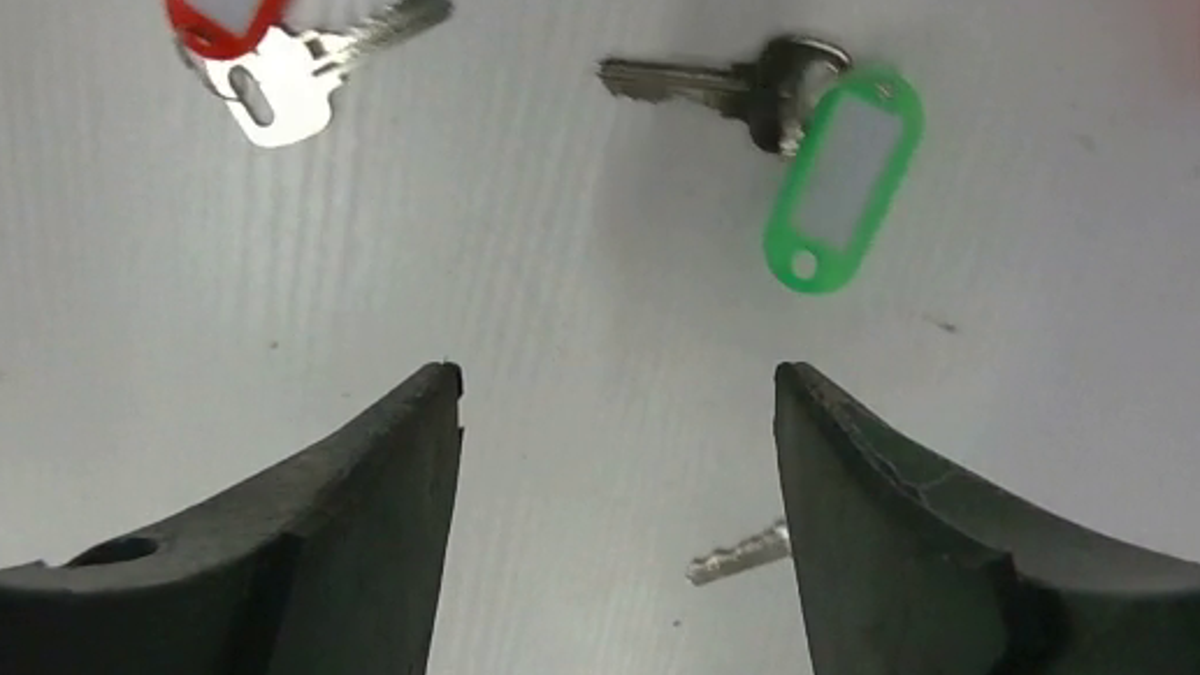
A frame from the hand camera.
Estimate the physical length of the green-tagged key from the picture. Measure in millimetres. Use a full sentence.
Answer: Lengthwise, the green-tagged key comes in at around 50 millimetres.
